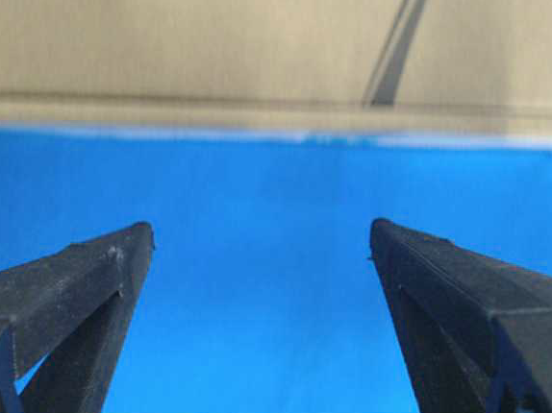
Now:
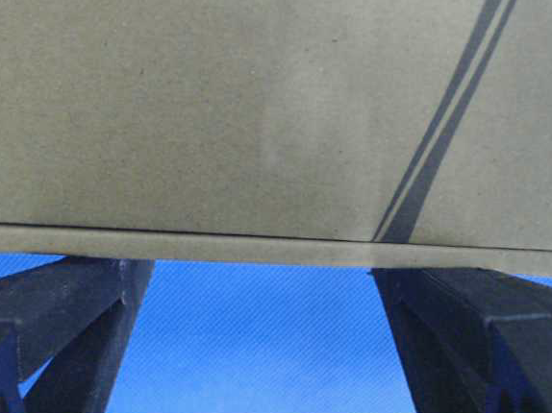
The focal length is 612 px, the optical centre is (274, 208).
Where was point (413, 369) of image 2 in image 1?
on the gripper
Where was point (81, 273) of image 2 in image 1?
on the gripper
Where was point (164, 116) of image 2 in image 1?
out of view
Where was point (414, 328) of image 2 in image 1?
on the gripper
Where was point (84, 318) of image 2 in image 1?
on the gripper
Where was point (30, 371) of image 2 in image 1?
on the gripper
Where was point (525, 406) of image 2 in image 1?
on the gripper
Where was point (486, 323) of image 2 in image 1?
on the gripper
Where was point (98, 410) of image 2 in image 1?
on the gripper
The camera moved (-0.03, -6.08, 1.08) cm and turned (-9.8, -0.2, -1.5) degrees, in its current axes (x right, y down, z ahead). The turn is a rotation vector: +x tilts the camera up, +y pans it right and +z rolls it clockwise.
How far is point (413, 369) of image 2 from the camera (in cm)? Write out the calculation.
In image 1: it moves with the camera, so can't triangulate
Estimated depth ≈ 13.2 cm
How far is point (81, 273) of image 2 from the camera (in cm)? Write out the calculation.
In image 1: it moves with the camera, so can't triangulate
Estimated depth ≈ 11.9 cm
